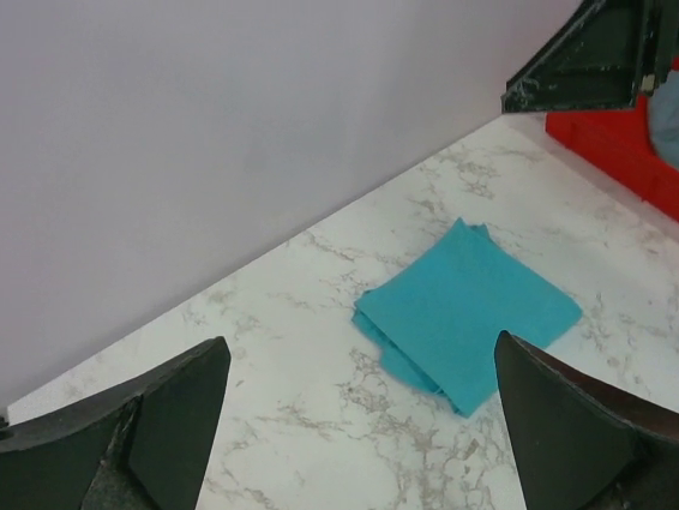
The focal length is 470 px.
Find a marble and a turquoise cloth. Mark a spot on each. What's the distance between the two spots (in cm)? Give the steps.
Marble: at (346, 473), depth: about 51.6 cm
Turquoise cloth: at (436, 318), depth: about 57.0 cm
Difference in the image plane: about 19.9 cm
Depth difference = 57.0 - 51.6 = 5.4 cm
Total distance = sqrt(difference in the image plane^2 + depth difference^2) = sqrt(19.9^2 + 5.4^2) = 20.6 cm
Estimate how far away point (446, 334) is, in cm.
55.4
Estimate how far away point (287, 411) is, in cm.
56.8
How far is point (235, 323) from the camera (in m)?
0.654
